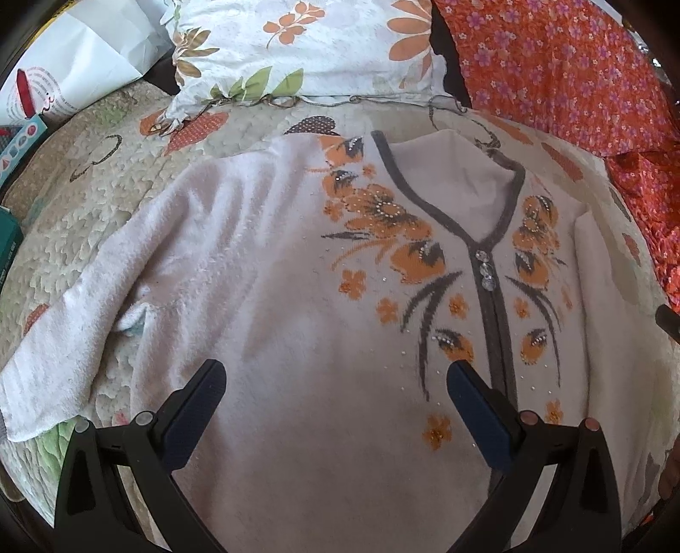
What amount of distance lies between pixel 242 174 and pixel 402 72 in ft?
0.86

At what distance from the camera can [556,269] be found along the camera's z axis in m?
0.16

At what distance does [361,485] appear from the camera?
0.10 metres

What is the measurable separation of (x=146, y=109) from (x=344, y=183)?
0.47 meters

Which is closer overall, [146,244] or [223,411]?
[223,411]

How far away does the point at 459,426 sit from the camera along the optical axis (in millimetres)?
111

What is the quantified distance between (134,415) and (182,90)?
40.9cm

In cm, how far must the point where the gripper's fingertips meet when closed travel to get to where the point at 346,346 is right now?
0.7

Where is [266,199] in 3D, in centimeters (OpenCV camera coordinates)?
(-5.4, -6.6, 18.9)

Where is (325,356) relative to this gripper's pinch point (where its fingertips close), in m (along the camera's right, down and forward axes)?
(-0.006, 0.003, 0.001)

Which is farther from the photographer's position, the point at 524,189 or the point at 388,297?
the point at 524,189

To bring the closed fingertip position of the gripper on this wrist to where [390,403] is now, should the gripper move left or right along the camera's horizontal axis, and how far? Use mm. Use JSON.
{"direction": "right", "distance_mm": 27}

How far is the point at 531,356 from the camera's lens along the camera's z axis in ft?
0.41

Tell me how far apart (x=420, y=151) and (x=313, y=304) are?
0.536 ft

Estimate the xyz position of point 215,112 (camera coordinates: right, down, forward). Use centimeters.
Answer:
(-16.7, -23.6, 27.4)

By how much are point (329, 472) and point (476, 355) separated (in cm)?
10.0

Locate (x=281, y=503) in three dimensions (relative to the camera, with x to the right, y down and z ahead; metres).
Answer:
(-0.027, 0.107, 0.092)

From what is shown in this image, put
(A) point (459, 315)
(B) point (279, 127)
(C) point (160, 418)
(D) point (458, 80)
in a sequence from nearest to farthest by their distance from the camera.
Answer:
(C) point (160, 418), (A) point (459, 315), (B) point (279, 127), (D) point (458, 80)

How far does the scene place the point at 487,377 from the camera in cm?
12.2

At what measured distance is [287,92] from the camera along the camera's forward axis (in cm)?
27.0

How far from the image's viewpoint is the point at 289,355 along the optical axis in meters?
0.13

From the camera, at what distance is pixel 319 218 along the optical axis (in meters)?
0.18

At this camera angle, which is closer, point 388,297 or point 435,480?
point 435,480

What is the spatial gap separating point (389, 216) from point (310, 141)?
0.11 metres

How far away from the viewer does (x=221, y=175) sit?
0.20 meters

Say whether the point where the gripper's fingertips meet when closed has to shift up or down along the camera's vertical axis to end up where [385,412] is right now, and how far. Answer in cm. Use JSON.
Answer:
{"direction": "down", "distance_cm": 2.9}

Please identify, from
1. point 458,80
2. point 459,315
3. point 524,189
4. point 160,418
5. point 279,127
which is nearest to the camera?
point 160,418
